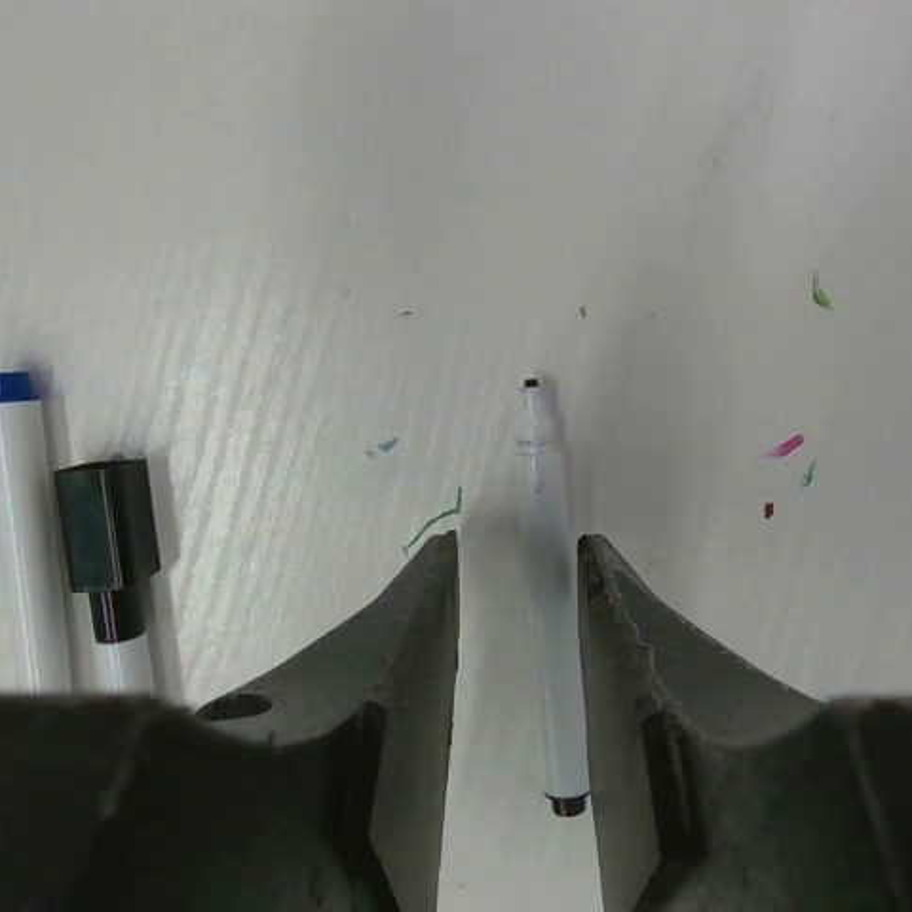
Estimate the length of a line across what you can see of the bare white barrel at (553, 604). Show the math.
True span ≈ 8.9 cm
Opposite edges: (533, 378), (573, 815)
Apparent span = √((573 - 533)² + (815 - 378)²) = 439 px
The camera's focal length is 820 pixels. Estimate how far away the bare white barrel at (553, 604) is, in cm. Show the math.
Depth = focal length × true span / apparent span = 820 × 8.9 / 439 = 16.6 cm
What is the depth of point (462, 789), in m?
0.166
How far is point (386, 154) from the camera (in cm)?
15.1
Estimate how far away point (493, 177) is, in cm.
15.1
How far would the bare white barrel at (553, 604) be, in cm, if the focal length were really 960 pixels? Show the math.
Depth = focal length × true span / apparent span = 960 × 8.9 / 439 = 19.5 cm
